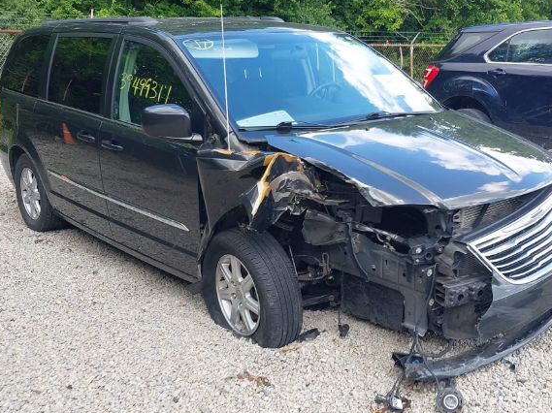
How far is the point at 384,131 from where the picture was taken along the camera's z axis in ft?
14.3

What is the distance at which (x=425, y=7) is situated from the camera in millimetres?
22903

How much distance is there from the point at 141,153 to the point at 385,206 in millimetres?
1985

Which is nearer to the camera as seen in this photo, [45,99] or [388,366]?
[388,366]

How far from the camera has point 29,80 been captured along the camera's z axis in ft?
21.2

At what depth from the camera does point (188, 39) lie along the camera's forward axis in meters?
4.75

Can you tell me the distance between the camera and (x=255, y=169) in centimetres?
397

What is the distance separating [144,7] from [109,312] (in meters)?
14.4

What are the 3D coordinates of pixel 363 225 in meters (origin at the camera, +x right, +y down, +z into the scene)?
(0.46, 0.10, 3.76)

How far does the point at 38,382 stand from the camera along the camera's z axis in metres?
3.98

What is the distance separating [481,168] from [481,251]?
546 mm

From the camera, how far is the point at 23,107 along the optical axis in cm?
648

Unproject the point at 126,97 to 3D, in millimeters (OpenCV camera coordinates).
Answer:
(-1032, -754, 5034)

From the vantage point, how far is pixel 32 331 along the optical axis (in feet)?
15.3

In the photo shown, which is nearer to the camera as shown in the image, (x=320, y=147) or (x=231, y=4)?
(x=320, y=147)

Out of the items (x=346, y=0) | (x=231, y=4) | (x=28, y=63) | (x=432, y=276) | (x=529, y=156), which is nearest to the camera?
(x=432, y=276)

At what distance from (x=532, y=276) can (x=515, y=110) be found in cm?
560

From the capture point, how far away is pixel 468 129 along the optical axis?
4590 mm

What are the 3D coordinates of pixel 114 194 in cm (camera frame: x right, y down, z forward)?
(-116, -9, 524)

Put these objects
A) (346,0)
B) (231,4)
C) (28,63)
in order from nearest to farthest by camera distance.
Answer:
(28,63), (231,4), (346,0)

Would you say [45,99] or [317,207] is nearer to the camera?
[317,207]

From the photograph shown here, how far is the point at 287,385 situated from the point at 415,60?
13.7 m

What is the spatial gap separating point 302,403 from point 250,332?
0.70 meters
